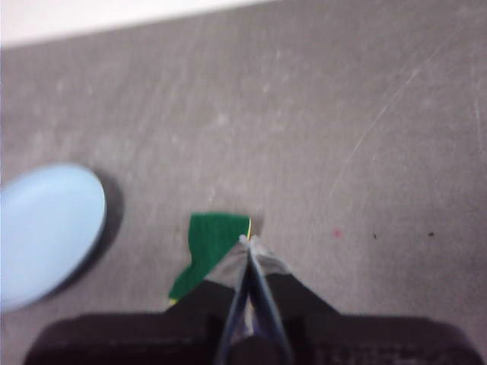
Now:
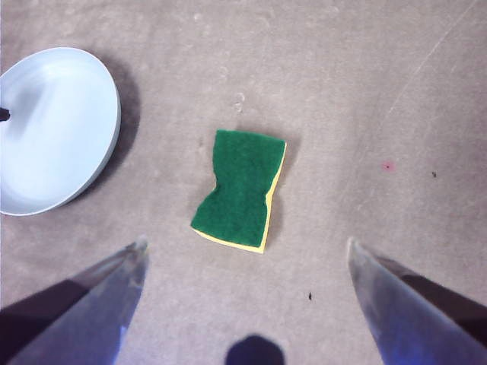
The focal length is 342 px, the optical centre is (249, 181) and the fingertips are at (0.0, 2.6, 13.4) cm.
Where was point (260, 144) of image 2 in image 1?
[229, 220]
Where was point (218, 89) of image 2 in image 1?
[193, 188]
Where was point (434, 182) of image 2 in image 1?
[375, 243]
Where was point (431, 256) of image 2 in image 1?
[385, 304]
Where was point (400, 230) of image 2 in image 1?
[355, 285]
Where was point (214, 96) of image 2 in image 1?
[189, 194]
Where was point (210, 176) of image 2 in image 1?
[186, 256]
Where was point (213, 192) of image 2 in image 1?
[189, 267]
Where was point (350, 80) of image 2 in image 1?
[298, 173]
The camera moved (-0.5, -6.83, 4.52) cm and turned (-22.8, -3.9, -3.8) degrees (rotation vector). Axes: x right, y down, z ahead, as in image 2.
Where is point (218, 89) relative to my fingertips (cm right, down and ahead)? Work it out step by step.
Match in image 1: (193, 188)
Lens distortion: small
With the camera's turn undone = (193, 188) rotated by (22.8, 3.9, 3.8) degrees = (218, 43)
Parallax in y = 43 - 89 = -46 px
Pixels from centre = 43 - 181 = -138 px
Depth = (focal length · move down - pixels from centre · move ahead) / parallax = (342 · (-6.83) - (-138) · 4.52) / (-46) = (-2335.86 - (-623.76)) / (-46) = -1712.1 / (-46) = 37.2 cm
Right of the camera = (x - centre x) · depth / focal length = (218 - 249) · 37.2 / 342 = -3.4 cm
Down from the camera = (y - centre y) · depth / focal length = (89 - 181) · 37.2 / 342 = -10.0 cm
Offset = (right, down, depth) - fingertips = (-3.4, -10.0, 37.2) - (0.0, 2.6, 13.4) = (-3.4, -12.6, 23.8) cm
Between the fingers? no
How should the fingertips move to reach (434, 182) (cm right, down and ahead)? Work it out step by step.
Match in image 1: (375, 243)
Lens distortion: small
With the camera's turn undone = (375, 243) rotated by (22.8, 3.9, 3.8) degrees = (403, 114)
Parallax in y = 114 - 182 = -68 px
Pixels from centre = 114 - 181 = -67 px
Depth = (focal length · move down - pixels from centre · move ahead) / parallax = (342 · (-6.83) - (-67) · 4.52) / (-68) = (-2335.86 - (-302.84)) / (-68) = -2033.02 / (-68) = 29.9 cm
Right of the camera ≈ 15.9 cm
Down from the camera ≈ 0.1 cm
Offset = (right, down, depth) - fingertips = (15.9, 0.1, 29.9) - (0.0, 2.6, 13.4) = (15.9, -2.5, 16.5) cm
Between the fingers? no
